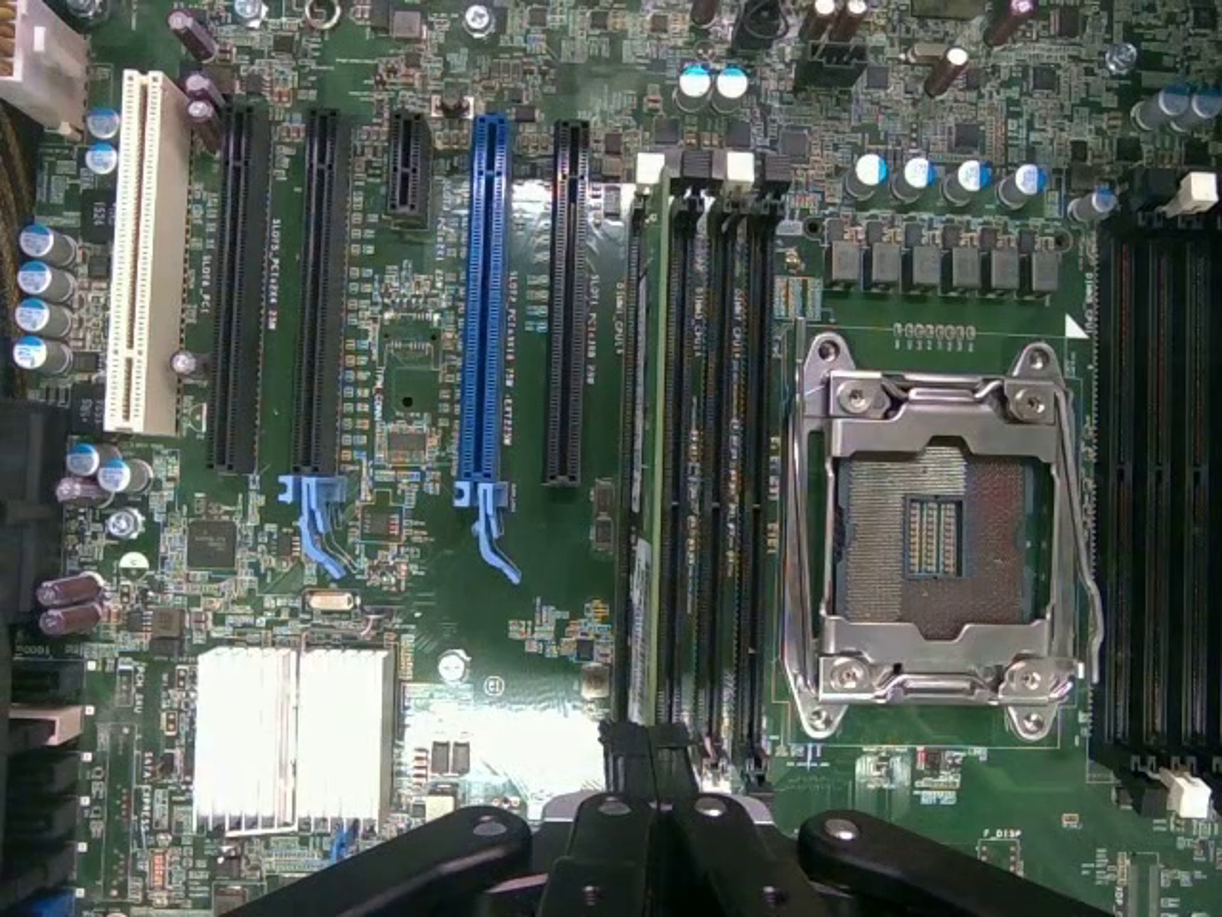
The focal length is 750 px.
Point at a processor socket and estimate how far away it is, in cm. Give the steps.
Location: (951, 524)
Endpoints: (941, 701), (944, 374)
Span in the image = sqrt((944 - 941)^2 + (701 - 374)^2) = 327 px
Actual span: about 8.2 cm
Distance from the camera = focal length * actual span / span in the image = 750 * 8.2 / 327 = 18.8 cm
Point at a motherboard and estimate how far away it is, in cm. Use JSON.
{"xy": [506, 377], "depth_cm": 19.0}
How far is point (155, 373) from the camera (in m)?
0.177
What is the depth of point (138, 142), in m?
0.174
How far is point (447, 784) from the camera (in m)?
0.186
